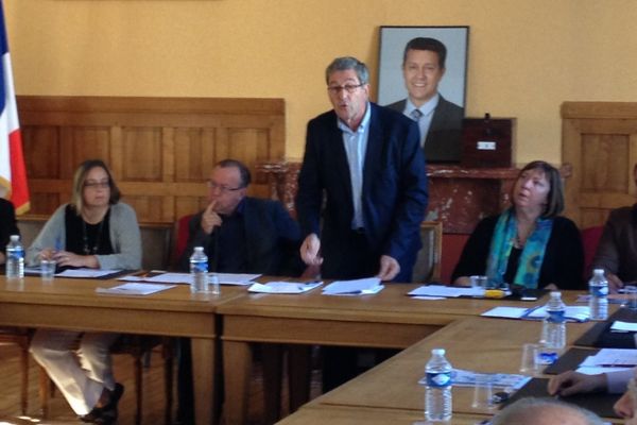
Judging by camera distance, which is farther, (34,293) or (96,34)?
(96,34)

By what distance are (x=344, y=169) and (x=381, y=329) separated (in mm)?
1065

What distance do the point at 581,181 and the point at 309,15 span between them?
1862 millimetres

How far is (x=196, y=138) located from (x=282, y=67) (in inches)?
27.6

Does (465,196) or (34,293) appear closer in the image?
(34,293)

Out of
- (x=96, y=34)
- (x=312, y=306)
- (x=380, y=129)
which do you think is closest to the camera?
(x=312, y=306)

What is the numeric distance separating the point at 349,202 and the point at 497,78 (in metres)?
2.10

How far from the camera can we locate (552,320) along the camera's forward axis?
11.8ft

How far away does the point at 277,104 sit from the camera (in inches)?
280

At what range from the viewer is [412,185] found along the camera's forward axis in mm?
5004

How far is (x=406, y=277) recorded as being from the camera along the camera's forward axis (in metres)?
5.06

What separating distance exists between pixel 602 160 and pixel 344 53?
1.62m

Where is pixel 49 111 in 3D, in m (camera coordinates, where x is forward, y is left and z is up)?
(7.44, 1.69, 0.64)

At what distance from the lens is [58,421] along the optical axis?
5301mm

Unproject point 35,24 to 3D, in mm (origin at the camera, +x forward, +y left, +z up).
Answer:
(7422, 1775, 1175)

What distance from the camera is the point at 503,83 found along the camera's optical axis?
675 centimetres

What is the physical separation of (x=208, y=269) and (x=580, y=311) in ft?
6.34

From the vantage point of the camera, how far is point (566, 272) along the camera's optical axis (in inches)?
201

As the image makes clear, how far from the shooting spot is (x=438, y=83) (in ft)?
22.2

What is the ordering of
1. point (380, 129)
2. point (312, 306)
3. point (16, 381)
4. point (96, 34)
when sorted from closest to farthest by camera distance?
point (312, 306) < point (380, 129) < point (16, 381) < point (96, 34)

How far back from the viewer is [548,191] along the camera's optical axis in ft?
16.5

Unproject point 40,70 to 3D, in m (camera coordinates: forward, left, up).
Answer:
(7.45, 1.75, 0.89)

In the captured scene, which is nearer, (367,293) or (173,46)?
(367,293)
